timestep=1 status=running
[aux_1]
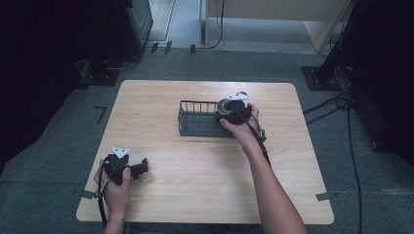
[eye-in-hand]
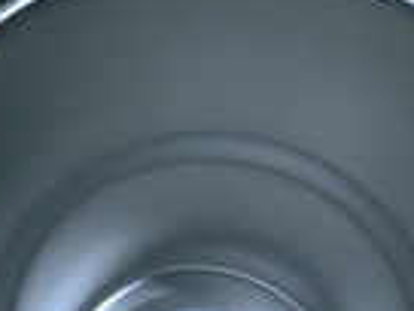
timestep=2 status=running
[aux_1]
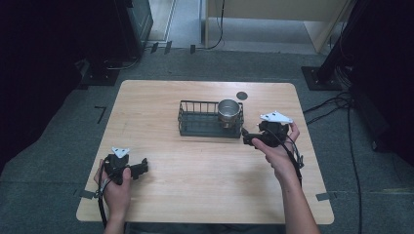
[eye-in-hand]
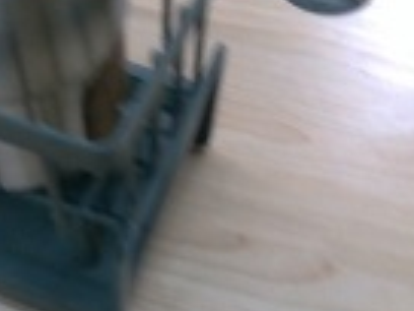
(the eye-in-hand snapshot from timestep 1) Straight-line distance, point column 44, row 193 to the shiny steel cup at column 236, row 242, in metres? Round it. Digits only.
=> 0.05
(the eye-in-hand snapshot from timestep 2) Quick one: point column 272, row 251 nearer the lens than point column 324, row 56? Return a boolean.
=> true
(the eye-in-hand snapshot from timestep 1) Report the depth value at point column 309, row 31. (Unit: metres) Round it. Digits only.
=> 0.09
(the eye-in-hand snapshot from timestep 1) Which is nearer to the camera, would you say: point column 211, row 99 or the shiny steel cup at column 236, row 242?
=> point column 211, row 99
